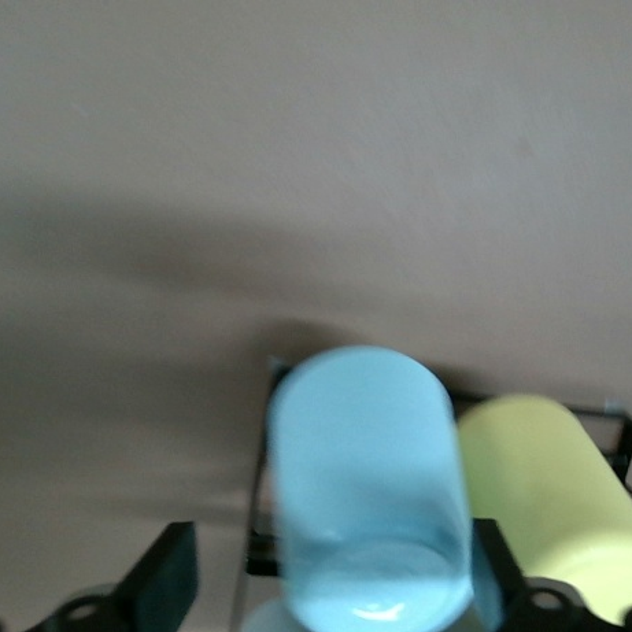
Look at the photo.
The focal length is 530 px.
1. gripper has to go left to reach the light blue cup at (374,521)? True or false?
false
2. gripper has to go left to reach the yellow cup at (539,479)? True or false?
false
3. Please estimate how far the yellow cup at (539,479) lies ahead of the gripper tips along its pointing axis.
3.2 centimeters
